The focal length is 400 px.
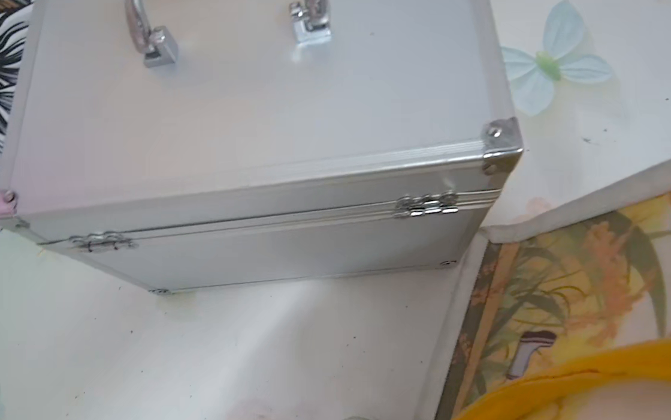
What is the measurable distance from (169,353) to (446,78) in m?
0.277

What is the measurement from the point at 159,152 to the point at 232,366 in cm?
17.8

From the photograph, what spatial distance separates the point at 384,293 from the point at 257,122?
0.563ft

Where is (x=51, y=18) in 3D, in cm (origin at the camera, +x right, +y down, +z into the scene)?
(-16.5, -10.2, 24.1)

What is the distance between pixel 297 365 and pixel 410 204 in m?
0.160

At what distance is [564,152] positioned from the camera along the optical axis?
342 mm

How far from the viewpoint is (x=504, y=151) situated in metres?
0.179

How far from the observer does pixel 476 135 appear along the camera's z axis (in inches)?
7.29

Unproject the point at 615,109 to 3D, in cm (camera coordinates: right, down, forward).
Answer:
(23.0, -7.5, 35.1)

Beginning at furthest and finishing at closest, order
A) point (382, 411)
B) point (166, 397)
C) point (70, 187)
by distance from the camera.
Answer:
point (166, 397), point (382, 411), point (70, 187)

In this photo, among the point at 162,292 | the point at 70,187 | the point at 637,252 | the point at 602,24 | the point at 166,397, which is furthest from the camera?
the point at 602,24

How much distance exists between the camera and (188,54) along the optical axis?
22.0 centimetres

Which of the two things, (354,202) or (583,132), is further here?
(583,132)

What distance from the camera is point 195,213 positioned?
0.677ft

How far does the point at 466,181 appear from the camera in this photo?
0.197 meters

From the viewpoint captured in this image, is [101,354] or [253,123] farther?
[101,354]

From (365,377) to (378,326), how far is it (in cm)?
3.7

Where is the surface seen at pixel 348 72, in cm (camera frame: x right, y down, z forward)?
(0.6, -6.1, 20.5)

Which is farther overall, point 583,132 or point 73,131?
point 583,132

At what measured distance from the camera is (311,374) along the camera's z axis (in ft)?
0.976

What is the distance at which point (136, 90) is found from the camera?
21.5 centimetres

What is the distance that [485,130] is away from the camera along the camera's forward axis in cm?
18.5

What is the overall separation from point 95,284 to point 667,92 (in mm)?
507
